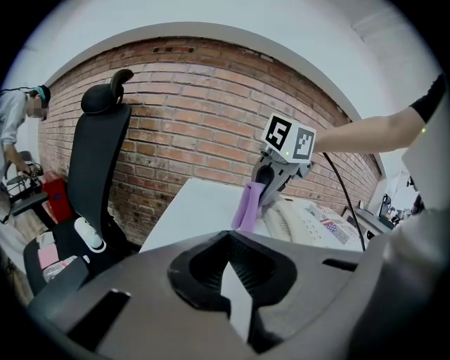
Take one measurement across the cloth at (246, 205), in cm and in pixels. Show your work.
Real size ≈ 4.1 cm
Endpoints: (239, 204), (257, 208)
Size in pixels = √((257 − 239)² + (208 − 204)²) = 18 px
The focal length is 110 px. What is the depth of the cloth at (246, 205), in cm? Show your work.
Depth = focal length × real size ÷ size in pixels = 110 × 4.1 ÷ 18 = 25.1 cm
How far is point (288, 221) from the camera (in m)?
0.20
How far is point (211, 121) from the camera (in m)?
0.43
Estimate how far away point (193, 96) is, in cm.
38.7
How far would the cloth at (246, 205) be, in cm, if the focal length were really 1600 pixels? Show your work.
Depth = focal length × real size ÷ size in pixels = 1600 × 4.1 ÷ 18 = 364.4 cm
